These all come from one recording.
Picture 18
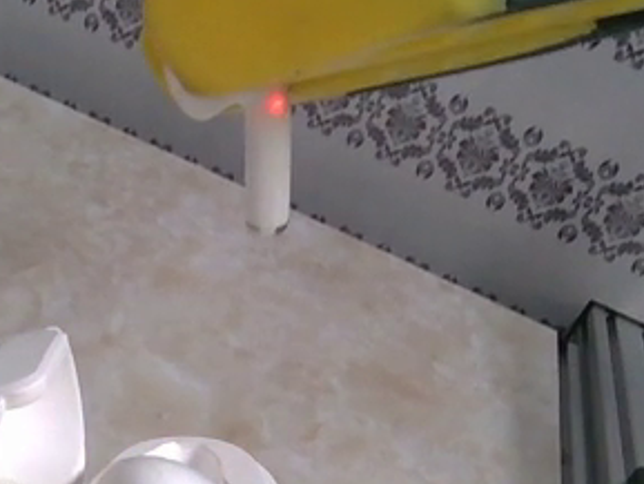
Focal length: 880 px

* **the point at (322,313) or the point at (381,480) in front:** point at (381,480)
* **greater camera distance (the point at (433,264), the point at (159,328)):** point at (433,264)
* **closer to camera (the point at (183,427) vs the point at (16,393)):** point at (16,393)
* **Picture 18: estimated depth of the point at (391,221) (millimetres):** 744
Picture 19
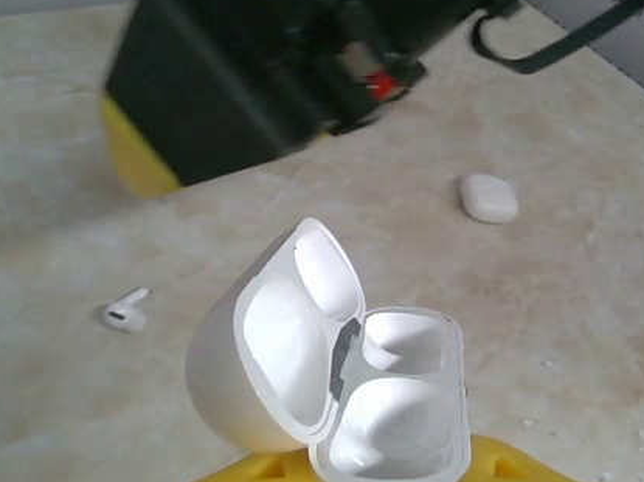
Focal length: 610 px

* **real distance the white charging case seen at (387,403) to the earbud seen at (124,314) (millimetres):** 295
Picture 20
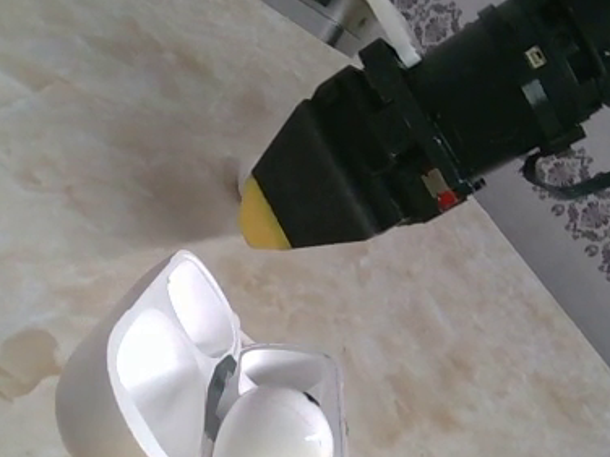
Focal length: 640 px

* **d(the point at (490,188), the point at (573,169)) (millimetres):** 96
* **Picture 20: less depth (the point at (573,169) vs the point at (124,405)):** point at (124,405)
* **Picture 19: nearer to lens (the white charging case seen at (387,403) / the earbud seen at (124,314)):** white charging case
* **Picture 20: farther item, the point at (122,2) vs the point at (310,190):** point at (122,2)
